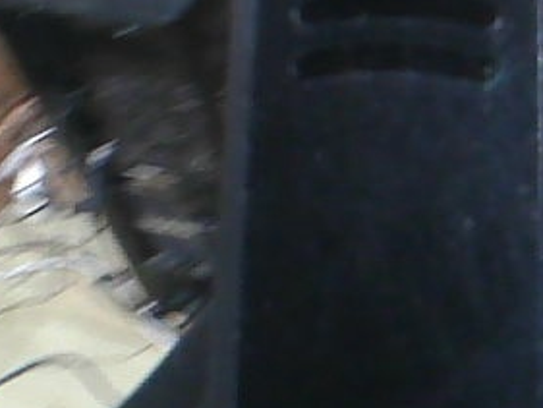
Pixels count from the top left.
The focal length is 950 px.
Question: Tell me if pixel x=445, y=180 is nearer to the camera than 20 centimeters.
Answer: yes

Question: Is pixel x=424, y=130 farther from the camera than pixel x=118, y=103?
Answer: no

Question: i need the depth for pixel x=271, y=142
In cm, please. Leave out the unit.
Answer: 9.3

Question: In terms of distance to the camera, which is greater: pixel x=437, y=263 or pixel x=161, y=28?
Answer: pixel x=161, y=28

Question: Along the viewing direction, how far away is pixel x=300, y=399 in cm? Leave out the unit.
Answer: 8.8

